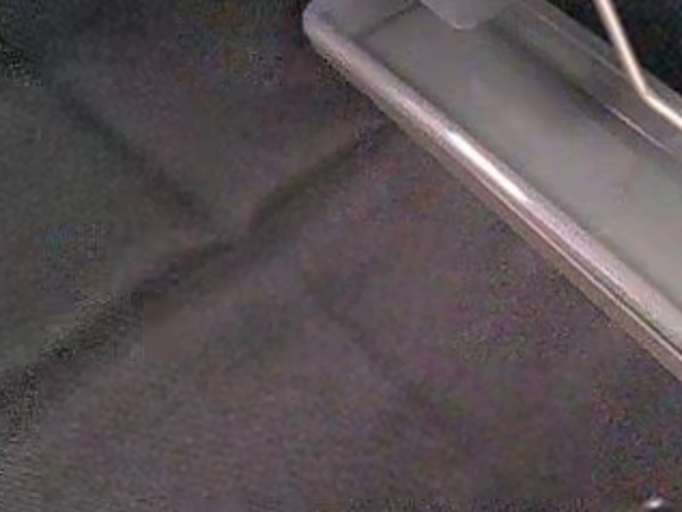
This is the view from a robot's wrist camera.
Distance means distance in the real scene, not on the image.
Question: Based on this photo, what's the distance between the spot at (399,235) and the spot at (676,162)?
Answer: 0.088 m

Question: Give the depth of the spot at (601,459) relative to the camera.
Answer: 0.219 m

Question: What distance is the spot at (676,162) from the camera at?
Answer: 0.250 m

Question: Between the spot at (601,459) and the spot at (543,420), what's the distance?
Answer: 0.019 m

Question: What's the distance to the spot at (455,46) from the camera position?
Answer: 0.287 m

